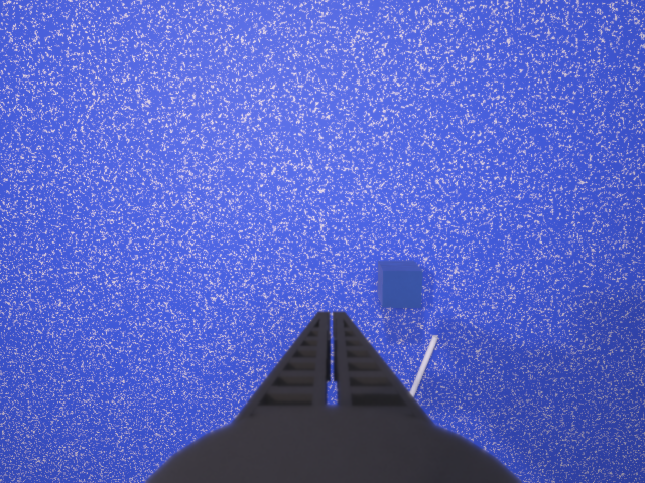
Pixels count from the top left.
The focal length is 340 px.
Question: Please report the distance between the lens and the block @ (399, 284).
[A] 24 centimeters [B] 57 centimeters [C] 37 centimeters
Answer: [A]

Question: dist the point at (575, 478) to the block @ (399, 284)?
[A] 25 centimeters [B] 16 centimeters [C] 40 centimeters
Answer: [A]

Question: Give me the range from the camera to the point at (254, 256).
[A] 26 centimeters [B] 42 centimeters
Answer: [A]

Question: Identify the one closer to the camera: the point at (575, 478) or the point at (197, 115).
[A] the point at (197, 115) [B] the point at (575, 478)
Answer: [A]

Question: In this image, is the point at (72, 286) over 20 centimeters away from the camera?
[A] Yes [B] No
Answer: [A]

Question: How far is the point at (334, 60) from where the picture was taken?
[A] 23 centimeters [B] 39 centimeters
Answer: [A]

